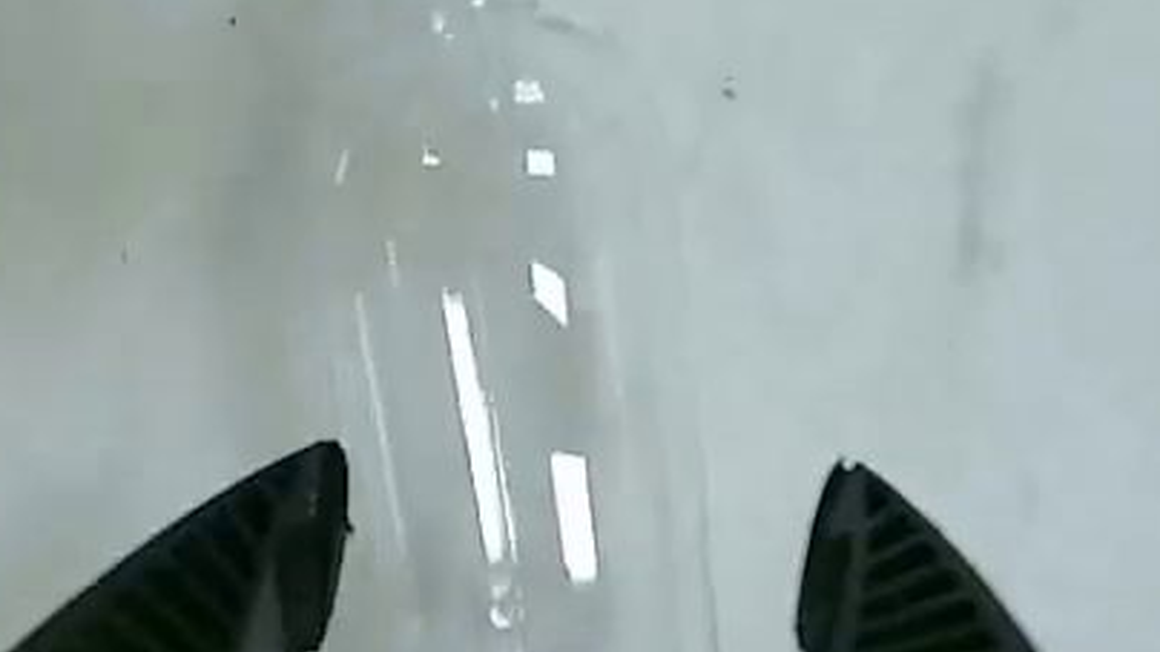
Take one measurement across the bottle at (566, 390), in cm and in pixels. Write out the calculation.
Real size: about 4.8 cm
Opposite edges: (346, 412), (686, 379)
Size in the image = sqrt((686 - 346)^2 + (412 - 379)^2) = 342 px
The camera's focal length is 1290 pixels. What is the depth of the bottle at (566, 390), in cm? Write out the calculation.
Distance from the camera = focal length * real size / size in the image = 1290 * 4.8 / 342 = 18.1 cm
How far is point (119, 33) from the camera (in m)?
0.163
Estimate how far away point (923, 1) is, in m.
0.173
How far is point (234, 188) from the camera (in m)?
0.168
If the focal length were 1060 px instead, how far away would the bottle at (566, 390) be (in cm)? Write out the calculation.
Distance from the camera = focal length * real size / size in the image = 1060 * 4.8 / 342 = 14.9 cm
